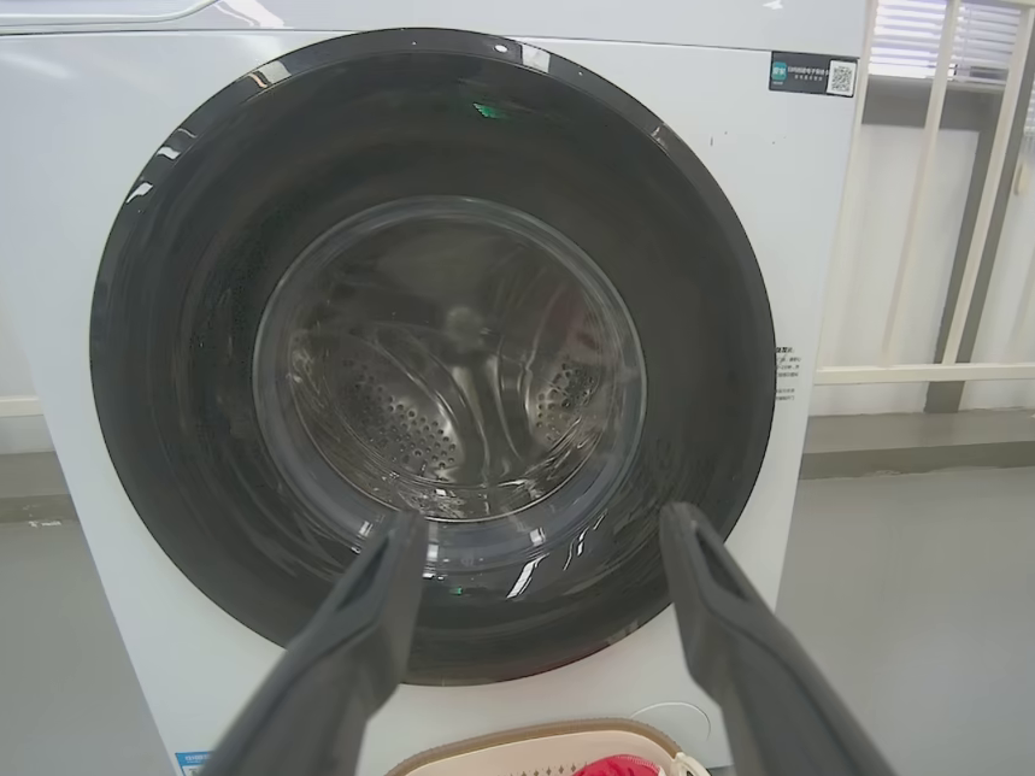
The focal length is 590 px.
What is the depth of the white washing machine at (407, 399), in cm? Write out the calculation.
Physical size ≈ 58.6 cm
Edges: (41, 399), (805, 399)
Apparent size = 805 - 41 = 764 px
Depth = focal length * physical size / apparent size = 590 * 58.6 / 764 = 45.3 cm
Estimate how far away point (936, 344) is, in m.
1.594
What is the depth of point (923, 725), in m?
0.726
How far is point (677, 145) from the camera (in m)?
0.378
